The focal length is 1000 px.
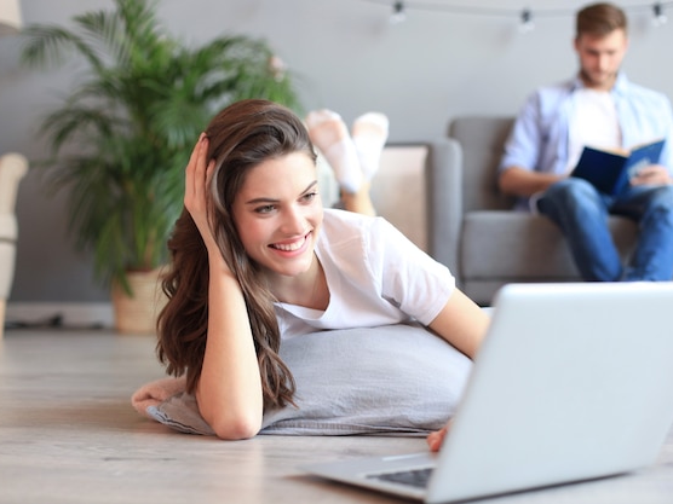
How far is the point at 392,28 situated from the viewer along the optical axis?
4.32 m

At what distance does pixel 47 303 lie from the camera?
15.3ft

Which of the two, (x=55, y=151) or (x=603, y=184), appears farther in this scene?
(x=55, y=151)

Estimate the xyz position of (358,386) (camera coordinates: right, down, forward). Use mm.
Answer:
(37, 219, 1633)

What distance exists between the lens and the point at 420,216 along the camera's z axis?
12.5ft

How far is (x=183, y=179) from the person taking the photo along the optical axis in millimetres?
3865

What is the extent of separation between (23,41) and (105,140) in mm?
918

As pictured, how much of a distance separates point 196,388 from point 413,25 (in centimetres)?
296

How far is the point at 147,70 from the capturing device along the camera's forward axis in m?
4.03

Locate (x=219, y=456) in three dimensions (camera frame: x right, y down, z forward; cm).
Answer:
(-16, 28, 139)

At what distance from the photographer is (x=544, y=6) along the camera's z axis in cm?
423

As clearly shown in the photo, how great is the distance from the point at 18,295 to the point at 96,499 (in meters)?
3.80

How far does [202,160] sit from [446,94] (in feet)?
9.56

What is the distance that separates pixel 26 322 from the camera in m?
4.68

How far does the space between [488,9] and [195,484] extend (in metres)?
3.43

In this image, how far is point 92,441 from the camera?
1.53m

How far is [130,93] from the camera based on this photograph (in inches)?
161

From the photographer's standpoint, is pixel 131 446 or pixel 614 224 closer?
pixel 131 446

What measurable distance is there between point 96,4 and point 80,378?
8.73ft

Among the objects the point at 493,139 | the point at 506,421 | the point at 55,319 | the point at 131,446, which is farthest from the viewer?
the point at 55,319

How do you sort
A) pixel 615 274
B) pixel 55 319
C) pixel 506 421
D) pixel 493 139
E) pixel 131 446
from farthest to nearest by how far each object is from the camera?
pixel 55 319 → pixel 493 139 → pixel 615 274 → pixel 131 446 → pixel 506 421

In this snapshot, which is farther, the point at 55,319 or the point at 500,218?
the point at 55,319

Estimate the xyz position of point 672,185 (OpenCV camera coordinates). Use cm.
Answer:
(108, -21, 322)
